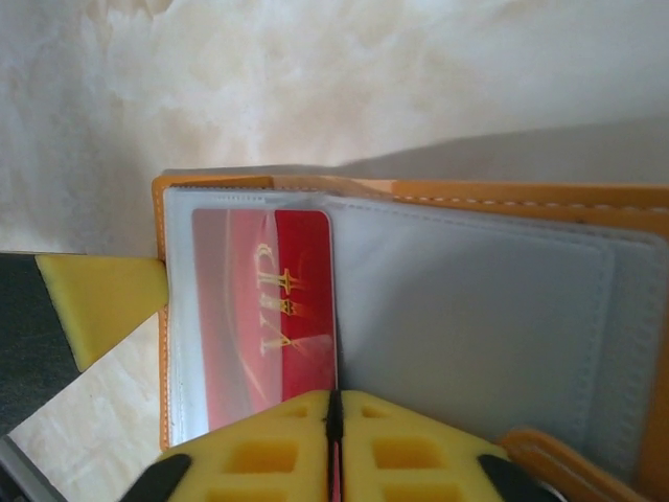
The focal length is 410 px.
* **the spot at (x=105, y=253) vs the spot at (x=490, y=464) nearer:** The spot at (x=490, y=464).
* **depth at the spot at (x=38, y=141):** 0.21 m.
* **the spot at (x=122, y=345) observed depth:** 0.19 m.
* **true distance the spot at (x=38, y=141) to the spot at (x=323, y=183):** 0.19 m.
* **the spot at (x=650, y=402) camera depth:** 0.06 m.
